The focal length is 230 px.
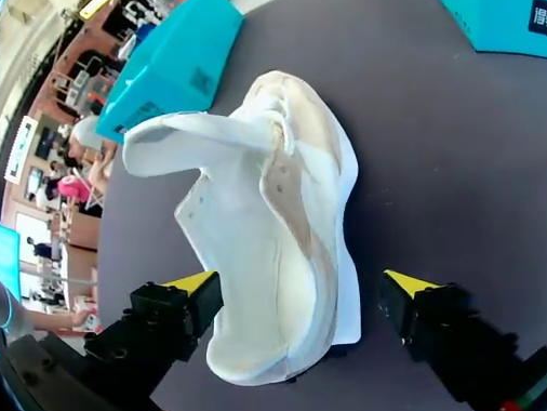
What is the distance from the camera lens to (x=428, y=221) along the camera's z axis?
15.9 centimetres

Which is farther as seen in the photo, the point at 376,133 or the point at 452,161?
the point at 376,133

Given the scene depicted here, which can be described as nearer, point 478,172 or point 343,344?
point 478,172

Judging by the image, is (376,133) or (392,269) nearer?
(392,269)

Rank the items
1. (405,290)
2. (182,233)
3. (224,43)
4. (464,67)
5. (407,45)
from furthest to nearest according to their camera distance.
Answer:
(224,43) > (182,233) > (407,45) > (464,67) > (405,290)

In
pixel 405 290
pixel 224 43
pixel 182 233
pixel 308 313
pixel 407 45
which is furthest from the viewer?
pixel 224 43

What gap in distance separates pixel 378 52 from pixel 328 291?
270 millimetres

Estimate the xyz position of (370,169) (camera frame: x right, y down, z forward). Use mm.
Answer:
(89, -33, 196)

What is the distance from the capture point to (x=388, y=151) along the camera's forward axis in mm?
189

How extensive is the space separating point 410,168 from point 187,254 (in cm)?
30.4

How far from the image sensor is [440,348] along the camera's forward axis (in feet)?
0.16

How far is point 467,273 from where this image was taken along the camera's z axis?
5.12 inches

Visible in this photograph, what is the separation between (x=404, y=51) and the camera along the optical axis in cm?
19.1

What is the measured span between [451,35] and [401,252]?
0.908 ft

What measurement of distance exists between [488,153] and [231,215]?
23.0cm

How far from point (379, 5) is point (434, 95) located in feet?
0.68

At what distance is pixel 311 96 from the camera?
0.639 feet

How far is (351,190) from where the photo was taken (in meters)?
0.20

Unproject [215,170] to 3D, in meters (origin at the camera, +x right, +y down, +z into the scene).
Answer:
(-0.041, -0.024, 0.156)

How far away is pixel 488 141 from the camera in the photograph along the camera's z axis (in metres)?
0.13

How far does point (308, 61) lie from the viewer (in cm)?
26.7

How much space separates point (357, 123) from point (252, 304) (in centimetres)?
19.4

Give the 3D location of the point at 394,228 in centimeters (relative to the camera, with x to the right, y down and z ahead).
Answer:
(10.2, 2.1, 17.5)
